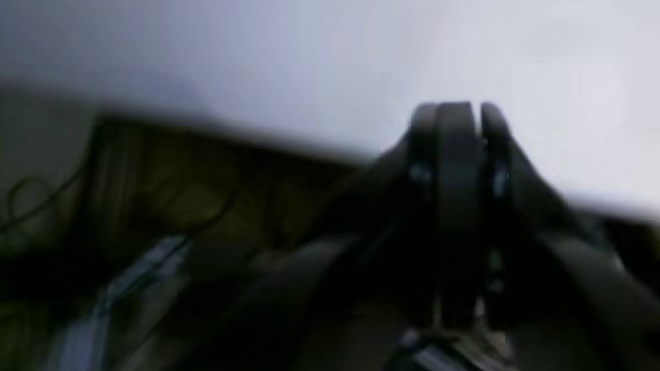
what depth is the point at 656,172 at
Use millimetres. Its depth is about 180 millimetres.
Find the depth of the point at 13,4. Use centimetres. It's 24 centimetres away.
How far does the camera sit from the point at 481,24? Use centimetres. Maybe 20 centimetres.
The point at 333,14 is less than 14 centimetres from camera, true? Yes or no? no
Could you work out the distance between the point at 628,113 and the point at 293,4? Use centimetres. Straight line: 14 centimetres.
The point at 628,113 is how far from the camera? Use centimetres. It's roughly 18 centimetres from the lens.
